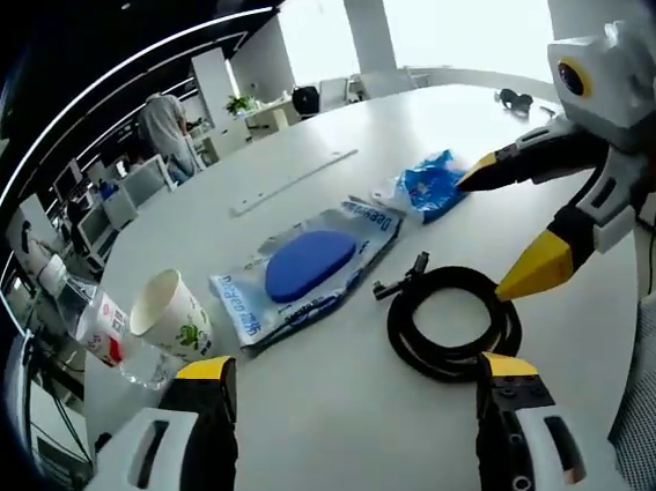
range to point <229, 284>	10.0 in
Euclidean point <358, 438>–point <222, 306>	8.0 in
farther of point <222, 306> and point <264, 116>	point <264, 116>
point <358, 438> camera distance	5.1 in
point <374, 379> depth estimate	6.3 in
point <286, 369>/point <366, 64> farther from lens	point <366, 64>
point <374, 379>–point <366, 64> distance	131.0 in
